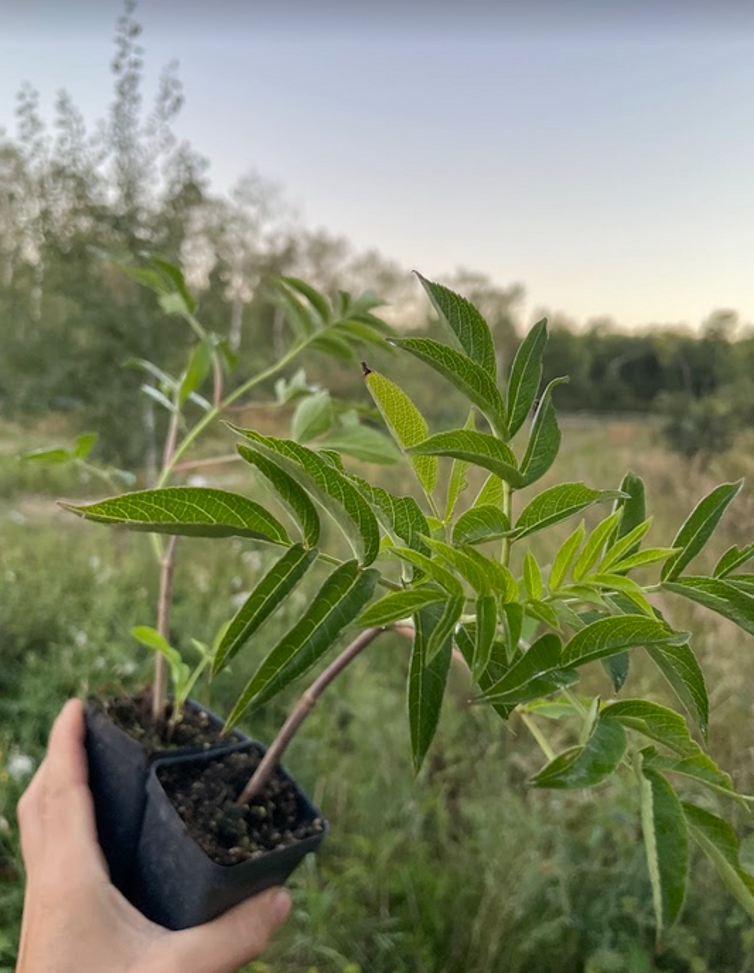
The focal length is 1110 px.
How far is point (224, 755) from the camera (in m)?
0.492
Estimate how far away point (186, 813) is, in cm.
45.2
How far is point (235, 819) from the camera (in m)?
0.448
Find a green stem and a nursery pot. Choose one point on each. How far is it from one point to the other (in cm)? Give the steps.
Green stem: at (225, 405), depth ~ 51.1 cm
Nursery pot: at (193, 870), depth ~ 43.6 cm
Gap in the image plane ~ 18.8 cm
Depth gap = 51.1 - 43.6 = 7.5 cm
Distance = sqrt(gap in the image plane**2 + depth gap**2) = sqrt(18.8**2 + 7.5**2) = 20.2 cm
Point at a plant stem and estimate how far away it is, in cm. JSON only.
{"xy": [163, 630], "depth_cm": 51.1}
